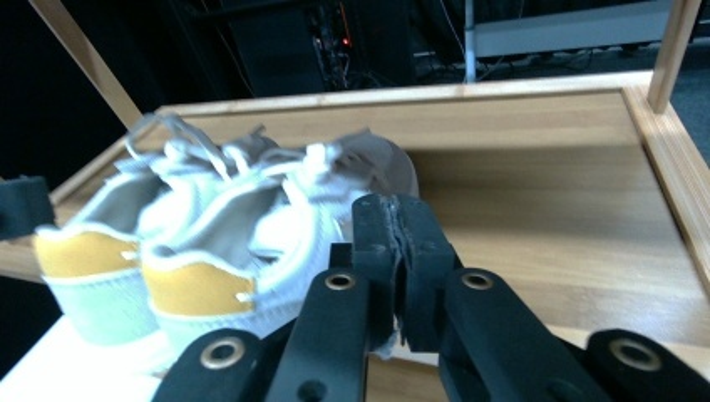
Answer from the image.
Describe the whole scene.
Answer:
A pair of pale lace-up shoes sits on the left side of a light wooden surface with a raised frame, and the rest of that surface looks empty. The dark jaws of a gripper reach in from the bottom of the view. The background is dark, with some cables and a small red light.
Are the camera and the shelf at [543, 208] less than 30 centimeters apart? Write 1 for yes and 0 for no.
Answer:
1
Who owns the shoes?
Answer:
I can't tell from the photo who owns them.
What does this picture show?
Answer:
A black robot gripper is in front of a pair of white shoes with yellow heel patches on a light wooden shelf.
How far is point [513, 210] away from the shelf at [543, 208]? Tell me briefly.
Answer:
Estimated: 1.4 centimeters.
